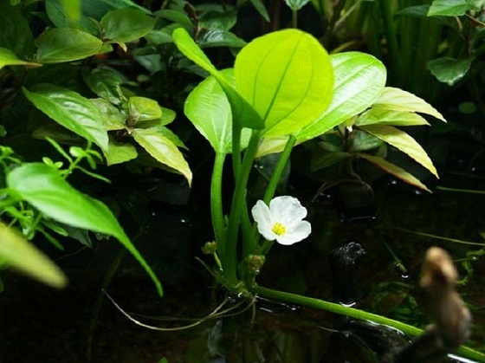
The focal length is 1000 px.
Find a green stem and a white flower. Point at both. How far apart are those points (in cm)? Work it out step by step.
Green stem: pixel (237, 210), depth ~ 40.5 cm
White flower: pixel (281, 220), depth ~ 40.4 cm
Difference across the image ~ 1.8 cm
Depth difference = 40.5 - 40.4 = 0.1 cm
Total distance = sqrt(difference across the image**2 + depth difference**2) = sqrt(1.8**2 + 0.1**2) = 1.8 cm
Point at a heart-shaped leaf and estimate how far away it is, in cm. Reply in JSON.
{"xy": [285, 80], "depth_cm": 36.7}
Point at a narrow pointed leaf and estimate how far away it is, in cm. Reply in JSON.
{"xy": [69, 204], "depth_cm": 30.7}
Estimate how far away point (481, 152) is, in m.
0.550
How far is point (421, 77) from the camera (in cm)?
53.6
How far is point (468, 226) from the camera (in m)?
0.490
